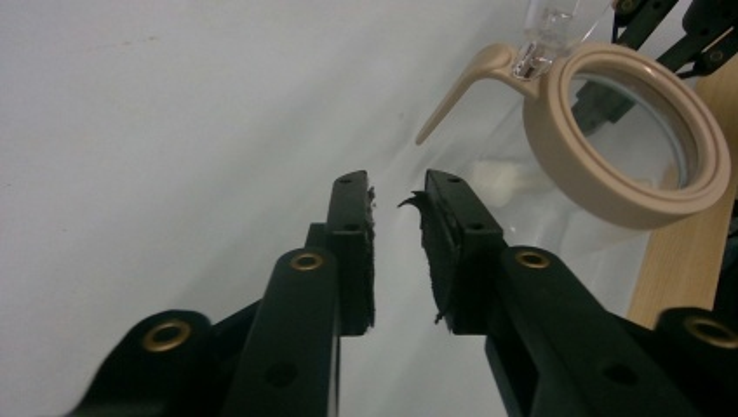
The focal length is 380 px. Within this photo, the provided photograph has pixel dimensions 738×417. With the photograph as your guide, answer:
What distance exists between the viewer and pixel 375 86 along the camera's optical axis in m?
0.24

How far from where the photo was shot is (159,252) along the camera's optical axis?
0.561ft

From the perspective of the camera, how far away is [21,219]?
164mm

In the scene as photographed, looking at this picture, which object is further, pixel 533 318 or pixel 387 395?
pixel 387 395

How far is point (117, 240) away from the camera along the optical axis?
0.555ft

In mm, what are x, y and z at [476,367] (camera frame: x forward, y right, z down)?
(185, 54, 79)

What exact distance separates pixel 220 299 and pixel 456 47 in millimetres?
232

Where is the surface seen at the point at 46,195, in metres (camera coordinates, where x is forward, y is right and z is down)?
(0.170, -0.146, -0.006)

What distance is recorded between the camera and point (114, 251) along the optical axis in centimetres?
16.7

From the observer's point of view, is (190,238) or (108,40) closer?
(190,238)

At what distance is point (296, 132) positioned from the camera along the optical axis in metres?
0.21

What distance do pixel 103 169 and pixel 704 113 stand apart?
0.871 feet

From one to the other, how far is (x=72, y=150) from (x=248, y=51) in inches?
4.29

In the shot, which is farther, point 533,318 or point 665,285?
point 665,285

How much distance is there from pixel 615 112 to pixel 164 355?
0.634ft

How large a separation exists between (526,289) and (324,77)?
20.2 centimetres

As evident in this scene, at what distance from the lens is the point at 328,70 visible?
0.24m

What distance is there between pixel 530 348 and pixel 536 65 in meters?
0.12

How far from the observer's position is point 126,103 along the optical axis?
198 mm

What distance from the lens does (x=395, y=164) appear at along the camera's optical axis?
222 mm

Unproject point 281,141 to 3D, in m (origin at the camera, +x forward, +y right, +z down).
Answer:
(0.210, -0.048, -0.037)

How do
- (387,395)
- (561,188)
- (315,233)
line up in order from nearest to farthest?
(315,233) → (561,188) → (387,395)

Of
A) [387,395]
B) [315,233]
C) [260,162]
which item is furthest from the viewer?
[260,162]
